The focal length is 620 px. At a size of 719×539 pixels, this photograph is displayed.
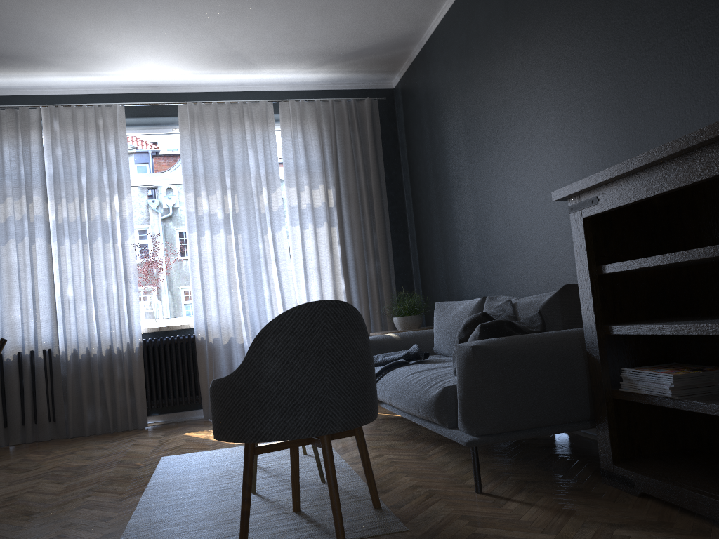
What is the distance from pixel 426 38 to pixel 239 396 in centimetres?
393

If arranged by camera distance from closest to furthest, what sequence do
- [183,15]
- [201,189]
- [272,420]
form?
1. [272,420]
2. [183,15]
3. [201,189]

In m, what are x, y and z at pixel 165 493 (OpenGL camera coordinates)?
(-0.92, -1.01, -2.94)

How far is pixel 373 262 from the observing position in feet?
18.6

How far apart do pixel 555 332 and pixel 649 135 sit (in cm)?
92

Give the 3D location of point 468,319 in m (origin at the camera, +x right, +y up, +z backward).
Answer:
(0.51, -0.19, -2.93)

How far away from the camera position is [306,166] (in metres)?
5.68

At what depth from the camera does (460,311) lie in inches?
156

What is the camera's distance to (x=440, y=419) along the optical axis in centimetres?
272

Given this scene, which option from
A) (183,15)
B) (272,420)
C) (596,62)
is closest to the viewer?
(272,420)

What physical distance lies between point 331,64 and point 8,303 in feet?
11.1

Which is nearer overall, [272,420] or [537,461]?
[272,420]

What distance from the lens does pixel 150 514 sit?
103 inches

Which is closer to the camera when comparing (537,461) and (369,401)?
(369,401)

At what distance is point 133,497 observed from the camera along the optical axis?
2.94 metres

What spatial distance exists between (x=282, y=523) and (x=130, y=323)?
3361 millimetres

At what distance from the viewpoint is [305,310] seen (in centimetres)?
207

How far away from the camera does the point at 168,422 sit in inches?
212

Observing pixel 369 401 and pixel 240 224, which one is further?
pixel 240 224

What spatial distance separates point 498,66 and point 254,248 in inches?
102

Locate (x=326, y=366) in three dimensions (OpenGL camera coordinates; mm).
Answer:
(-113, -294, -2114)

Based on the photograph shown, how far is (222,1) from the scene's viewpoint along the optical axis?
4.28 meters

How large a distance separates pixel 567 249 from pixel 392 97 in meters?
3.32
